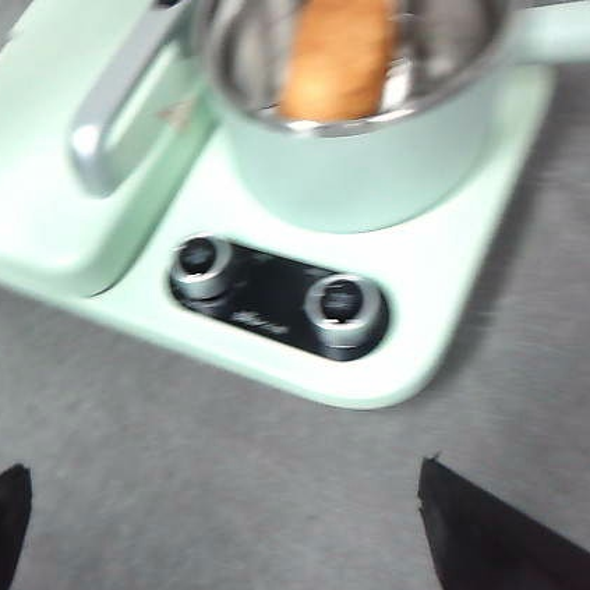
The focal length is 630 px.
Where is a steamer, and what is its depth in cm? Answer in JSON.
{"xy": [359, 154], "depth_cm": 29.4}
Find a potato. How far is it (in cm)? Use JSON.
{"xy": [336, 56], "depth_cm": 30.2}
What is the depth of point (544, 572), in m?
0.081
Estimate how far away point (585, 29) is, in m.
0.297
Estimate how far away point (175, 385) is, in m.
0.400
